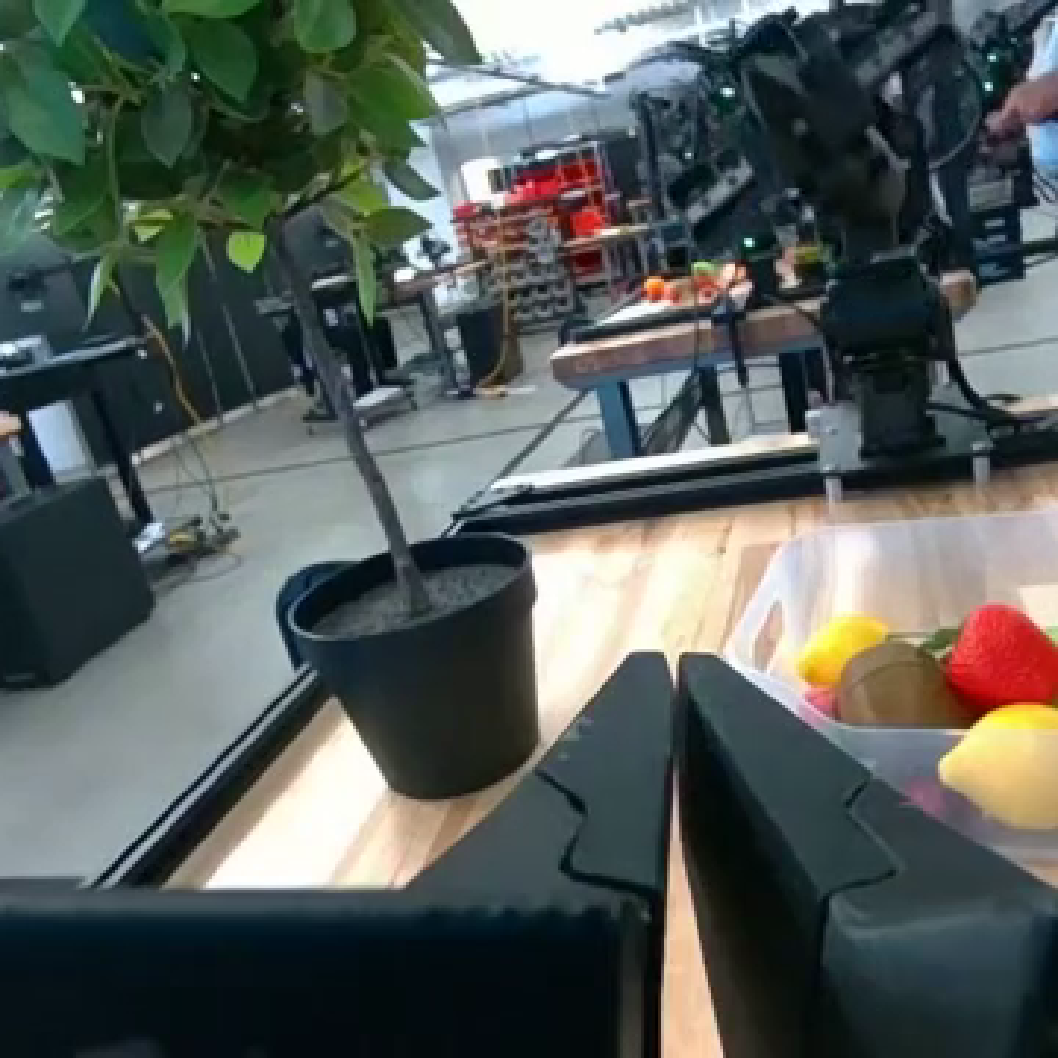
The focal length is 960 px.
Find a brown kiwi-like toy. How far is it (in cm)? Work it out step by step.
Location: (891, 692)
Edges: (839, 684), (947, 684)
Size in pixels = 947 - 839 = 108 px
Real size ~ 4.1 cm
Distance = focal length * real size / size in pixels = 960 * 4.1 / 108 = 36.4 cm
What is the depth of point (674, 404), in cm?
235.8
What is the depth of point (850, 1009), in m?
0.055
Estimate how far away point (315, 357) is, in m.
0.424
